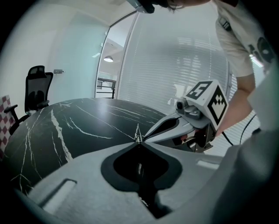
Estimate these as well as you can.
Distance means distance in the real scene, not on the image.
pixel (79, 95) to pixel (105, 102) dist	123.4 centimeters
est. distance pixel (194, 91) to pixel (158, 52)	64.3 centimeters
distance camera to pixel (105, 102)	46.0 centimeters
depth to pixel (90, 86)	123.8 centimeters
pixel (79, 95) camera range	109.5 centimeters
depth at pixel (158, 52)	49.6 centimeters
